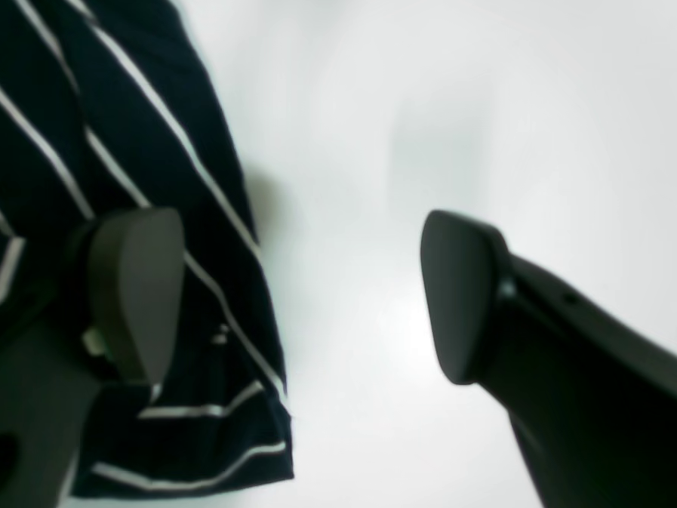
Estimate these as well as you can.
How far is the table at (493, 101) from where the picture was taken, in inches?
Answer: 7.4 inches
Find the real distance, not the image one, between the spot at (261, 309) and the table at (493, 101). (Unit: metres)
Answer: 0.134 metres
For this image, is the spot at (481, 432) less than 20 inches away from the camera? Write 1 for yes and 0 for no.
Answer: 1
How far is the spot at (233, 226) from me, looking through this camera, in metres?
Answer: 0.155 metres
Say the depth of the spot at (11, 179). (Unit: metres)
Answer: 0.121 metres
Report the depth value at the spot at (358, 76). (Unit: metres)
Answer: 0.170 metres
